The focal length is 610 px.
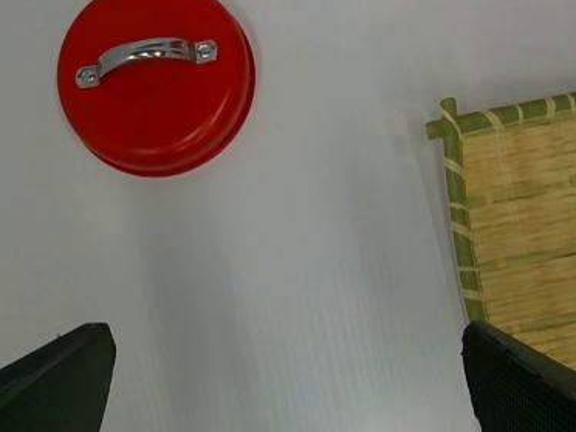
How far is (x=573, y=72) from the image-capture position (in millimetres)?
330

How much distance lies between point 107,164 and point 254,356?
0.136 metres

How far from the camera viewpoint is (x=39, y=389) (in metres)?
0.103

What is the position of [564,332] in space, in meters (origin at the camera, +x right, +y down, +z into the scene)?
(0.141, 0.059, 0.305)

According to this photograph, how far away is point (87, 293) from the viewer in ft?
1.096

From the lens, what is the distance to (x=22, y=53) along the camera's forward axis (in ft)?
1.176

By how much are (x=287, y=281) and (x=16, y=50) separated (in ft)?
0.689

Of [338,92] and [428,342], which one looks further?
[338,92]

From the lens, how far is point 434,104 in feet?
1.094

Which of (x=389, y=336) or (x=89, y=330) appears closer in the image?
(x=89, y=330)

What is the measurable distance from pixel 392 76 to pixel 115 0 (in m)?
0.157

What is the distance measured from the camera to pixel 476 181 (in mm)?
313

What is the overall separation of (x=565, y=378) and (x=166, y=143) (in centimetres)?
25.3

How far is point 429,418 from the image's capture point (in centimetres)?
30.9

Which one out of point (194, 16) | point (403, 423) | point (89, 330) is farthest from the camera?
point (194, 16)

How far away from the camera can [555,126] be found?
31.8cm

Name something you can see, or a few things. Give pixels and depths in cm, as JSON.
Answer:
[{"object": "red lid", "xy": [155, 76], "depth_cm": 32.3}]

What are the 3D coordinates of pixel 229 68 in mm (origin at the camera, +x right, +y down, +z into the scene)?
(-31, -77, 324)
